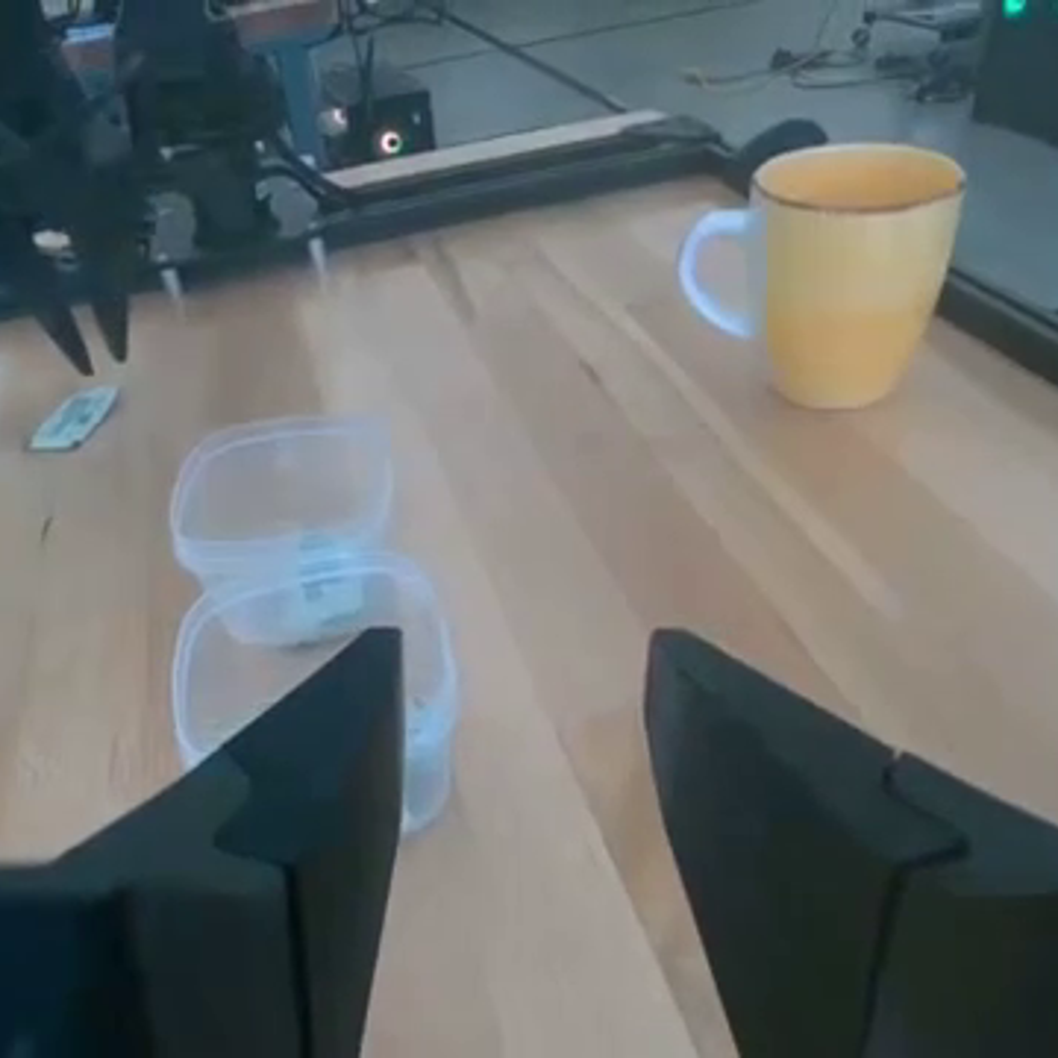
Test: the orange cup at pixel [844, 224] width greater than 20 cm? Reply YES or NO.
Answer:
NO
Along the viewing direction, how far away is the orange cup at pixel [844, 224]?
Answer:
It's roughly 0.398 m from the lens.
